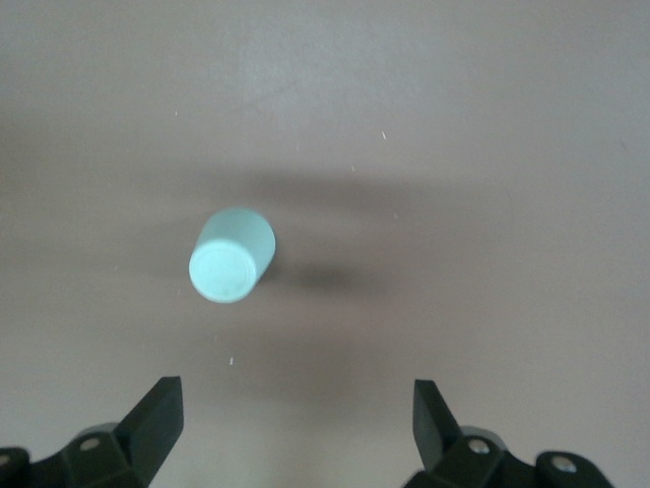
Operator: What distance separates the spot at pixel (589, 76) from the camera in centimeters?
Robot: Close to 35.8 centimetres.
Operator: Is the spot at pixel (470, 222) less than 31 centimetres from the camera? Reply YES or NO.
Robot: NO
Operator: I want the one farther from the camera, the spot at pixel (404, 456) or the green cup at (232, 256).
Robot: The spot at pixel (404, 456) is more distant.
